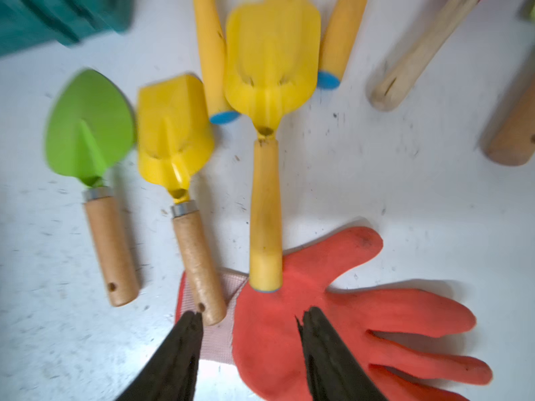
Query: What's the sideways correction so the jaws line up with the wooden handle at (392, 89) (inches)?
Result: right by 4.3 in
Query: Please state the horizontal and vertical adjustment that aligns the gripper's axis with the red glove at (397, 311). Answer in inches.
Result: right by 4.4 in, then down by 2.4 in
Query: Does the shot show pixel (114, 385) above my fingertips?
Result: no
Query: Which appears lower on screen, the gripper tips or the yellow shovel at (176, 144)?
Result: the gripper tips
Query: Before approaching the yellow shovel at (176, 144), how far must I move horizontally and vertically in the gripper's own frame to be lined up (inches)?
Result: left by 2.2 in, then up by 1.7 in
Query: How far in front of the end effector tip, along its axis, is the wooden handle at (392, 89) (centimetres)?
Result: 12.4 cm
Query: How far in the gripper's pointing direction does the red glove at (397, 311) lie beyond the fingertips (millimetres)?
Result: 53 mm
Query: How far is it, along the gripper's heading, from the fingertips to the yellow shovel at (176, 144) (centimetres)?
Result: 11.0 cm
